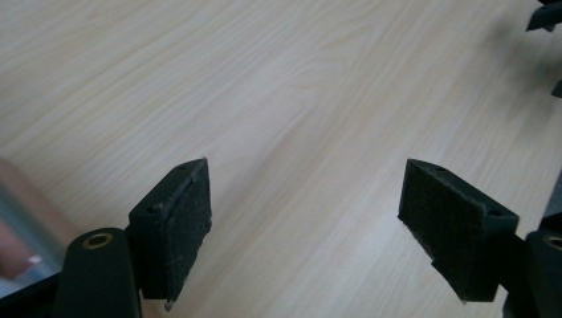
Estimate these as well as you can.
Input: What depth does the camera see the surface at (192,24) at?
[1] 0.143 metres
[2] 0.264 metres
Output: 2
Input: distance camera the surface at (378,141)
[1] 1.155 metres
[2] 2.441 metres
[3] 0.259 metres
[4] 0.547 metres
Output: 3
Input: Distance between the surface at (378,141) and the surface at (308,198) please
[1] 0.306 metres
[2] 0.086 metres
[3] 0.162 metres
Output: 2
